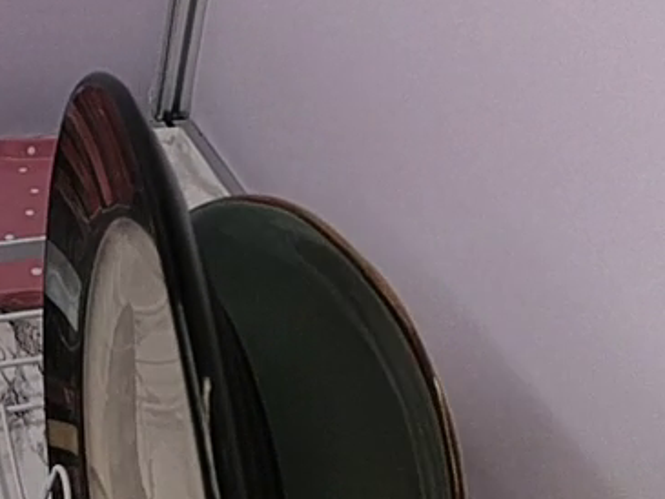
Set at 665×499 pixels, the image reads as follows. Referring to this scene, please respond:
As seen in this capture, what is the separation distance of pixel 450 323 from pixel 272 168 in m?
0.225

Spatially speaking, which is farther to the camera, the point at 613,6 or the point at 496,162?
the point at 496,162

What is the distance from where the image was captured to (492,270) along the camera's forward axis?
0.336 metres

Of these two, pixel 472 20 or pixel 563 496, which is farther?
pixel 472 20

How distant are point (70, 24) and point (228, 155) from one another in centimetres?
20.7

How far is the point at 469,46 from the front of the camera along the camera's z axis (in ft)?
1.084

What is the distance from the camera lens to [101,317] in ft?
0.620

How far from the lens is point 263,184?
535mm

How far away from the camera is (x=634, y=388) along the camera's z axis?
0.267 metres

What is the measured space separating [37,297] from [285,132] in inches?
9.32

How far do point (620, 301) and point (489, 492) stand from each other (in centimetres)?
14.4

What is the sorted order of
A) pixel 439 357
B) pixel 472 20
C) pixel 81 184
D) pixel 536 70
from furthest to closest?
pixel 439 357
pixel 472 20
pixel 536 70
pixel 81 184

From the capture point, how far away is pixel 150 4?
1.920ft

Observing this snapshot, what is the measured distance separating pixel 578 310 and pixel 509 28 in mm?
146

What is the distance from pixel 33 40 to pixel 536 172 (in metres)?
0.483

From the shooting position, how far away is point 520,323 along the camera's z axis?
0.324m

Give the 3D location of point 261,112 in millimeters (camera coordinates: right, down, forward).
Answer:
(-59, -118, 528)

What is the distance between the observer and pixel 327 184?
1.503ft

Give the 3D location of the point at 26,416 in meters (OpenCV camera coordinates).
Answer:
(-0.165, 0.091, 0.305)

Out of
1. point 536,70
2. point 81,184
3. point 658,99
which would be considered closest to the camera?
point 81,184

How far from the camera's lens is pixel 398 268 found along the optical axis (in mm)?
403

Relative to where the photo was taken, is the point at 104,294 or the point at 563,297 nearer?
the point at 104,294

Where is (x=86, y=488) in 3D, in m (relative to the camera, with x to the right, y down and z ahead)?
(-0.089, 0.089, 0.207)
